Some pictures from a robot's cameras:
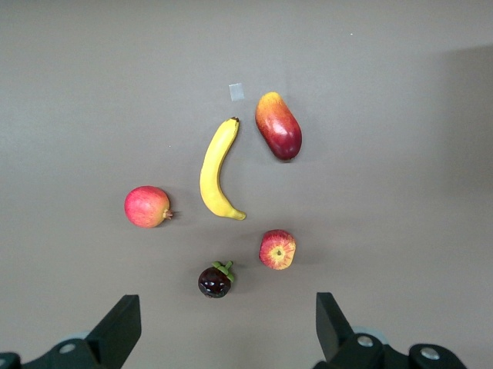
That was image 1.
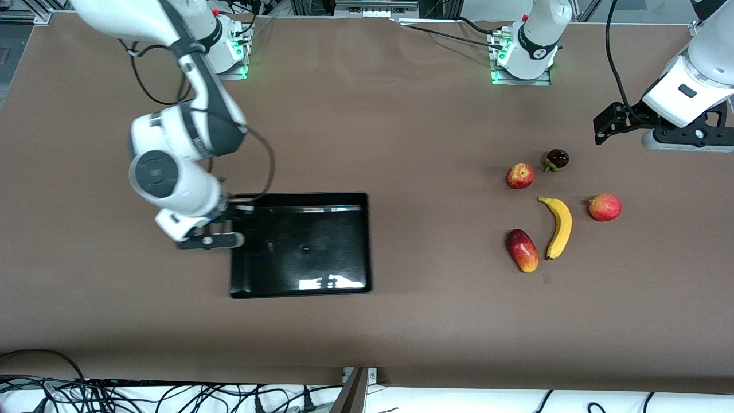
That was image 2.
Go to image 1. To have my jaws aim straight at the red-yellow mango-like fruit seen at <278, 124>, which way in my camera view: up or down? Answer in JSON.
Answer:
{"answer": "up"}
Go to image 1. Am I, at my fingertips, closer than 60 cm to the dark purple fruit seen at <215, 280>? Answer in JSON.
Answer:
{"answer": true}
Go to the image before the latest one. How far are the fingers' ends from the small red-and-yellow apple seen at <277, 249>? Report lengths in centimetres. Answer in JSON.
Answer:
{"answer_cm": 36}
